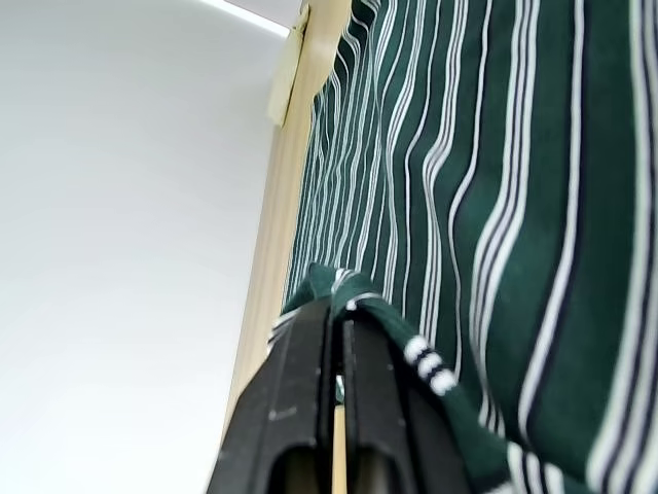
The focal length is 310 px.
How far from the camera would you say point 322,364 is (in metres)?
0.064

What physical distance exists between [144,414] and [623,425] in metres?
0.706

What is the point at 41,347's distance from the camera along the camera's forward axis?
55.3 centimetres

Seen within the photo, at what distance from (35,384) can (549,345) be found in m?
0.753

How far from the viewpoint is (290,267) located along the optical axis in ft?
1.394

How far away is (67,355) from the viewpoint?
56.0 cm

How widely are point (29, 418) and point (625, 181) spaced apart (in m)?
0.789

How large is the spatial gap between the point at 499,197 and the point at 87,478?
753 millimetres

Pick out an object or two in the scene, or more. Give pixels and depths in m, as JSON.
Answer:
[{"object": "striped sleeve cloth", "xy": [396, 333], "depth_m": 0.072}]

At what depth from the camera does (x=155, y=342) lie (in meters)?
0.621

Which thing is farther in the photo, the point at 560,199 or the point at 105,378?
the point at 105,378

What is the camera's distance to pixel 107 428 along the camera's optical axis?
0.560 meters

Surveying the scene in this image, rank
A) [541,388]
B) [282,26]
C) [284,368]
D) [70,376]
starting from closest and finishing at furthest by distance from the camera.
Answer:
[284,368], [541,388], [70,376], [282,26]

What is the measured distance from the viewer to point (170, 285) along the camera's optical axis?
654 mm

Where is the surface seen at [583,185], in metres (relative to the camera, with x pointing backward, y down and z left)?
(-0.095, -0.025, -0.077)

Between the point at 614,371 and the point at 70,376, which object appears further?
the point at 70,376

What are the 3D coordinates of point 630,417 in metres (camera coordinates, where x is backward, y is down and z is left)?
(-0.077, 0.038, -0.076)

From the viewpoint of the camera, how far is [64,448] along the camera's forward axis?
0.529 m
